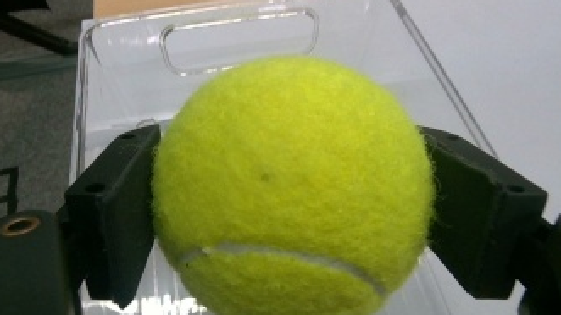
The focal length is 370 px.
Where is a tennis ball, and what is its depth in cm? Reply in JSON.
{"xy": [292, 192], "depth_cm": 5.8}
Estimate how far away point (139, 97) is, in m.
0.238
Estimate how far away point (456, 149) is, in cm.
8.7
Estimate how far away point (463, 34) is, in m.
0.274
